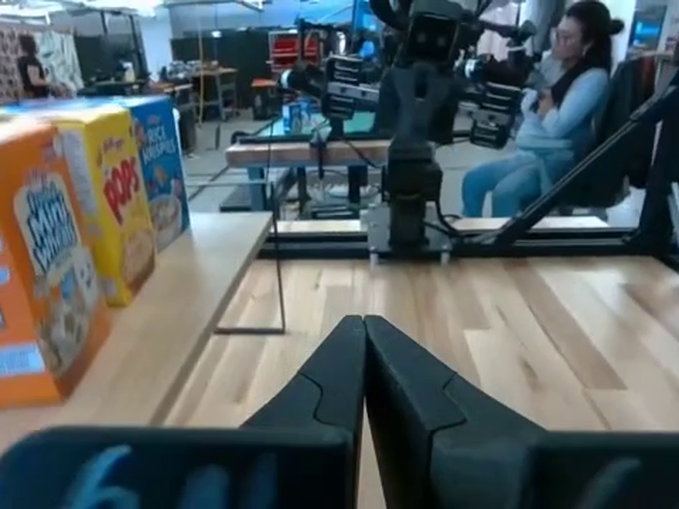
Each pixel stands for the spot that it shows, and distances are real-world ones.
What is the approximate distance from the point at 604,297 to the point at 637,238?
168 millimetres

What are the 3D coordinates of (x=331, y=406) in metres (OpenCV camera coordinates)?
(-0.001, 0.021, 0.063)

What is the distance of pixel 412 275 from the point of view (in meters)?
0.665

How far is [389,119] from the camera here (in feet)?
1.390

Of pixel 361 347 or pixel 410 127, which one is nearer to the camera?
pixel 361 347

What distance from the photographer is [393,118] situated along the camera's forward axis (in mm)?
418

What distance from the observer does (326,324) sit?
55.0 centimetres

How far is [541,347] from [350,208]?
2718 mm

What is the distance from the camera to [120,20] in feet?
14.055

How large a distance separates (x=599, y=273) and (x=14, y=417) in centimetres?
68.0

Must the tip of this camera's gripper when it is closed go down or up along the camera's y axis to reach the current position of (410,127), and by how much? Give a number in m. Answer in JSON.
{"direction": "up", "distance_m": 0.130}

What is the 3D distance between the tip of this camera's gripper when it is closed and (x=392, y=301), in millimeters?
492

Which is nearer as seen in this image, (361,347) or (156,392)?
(361,347)

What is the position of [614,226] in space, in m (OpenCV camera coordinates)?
(0.437, -0.044, 0.738)

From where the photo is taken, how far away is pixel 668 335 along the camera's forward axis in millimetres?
501

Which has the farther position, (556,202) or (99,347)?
(556,202)

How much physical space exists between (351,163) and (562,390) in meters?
1.435

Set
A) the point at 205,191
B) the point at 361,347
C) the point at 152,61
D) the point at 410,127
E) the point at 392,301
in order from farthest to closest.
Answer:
the point at 152,61 → the point at 205,191 → the point at 392,301 → the point at 410,127 → the point at 361,347

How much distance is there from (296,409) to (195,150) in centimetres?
517.3

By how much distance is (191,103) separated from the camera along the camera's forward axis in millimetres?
4696

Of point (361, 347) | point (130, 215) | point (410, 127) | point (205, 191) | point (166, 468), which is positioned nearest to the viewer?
point (166, 468)

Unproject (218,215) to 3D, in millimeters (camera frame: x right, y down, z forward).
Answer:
(-127, -41, 476)

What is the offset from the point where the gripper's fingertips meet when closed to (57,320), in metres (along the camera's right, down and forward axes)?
(-0.140, 0.011, 0.102)

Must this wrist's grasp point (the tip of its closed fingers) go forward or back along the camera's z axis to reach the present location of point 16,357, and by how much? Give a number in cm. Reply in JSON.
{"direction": "forward", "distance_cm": 8.8}

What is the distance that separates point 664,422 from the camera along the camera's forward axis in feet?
1.269

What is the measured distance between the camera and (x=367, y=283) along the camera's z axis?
0.646 m

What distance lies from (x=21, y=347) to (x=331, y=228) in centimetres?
65.1
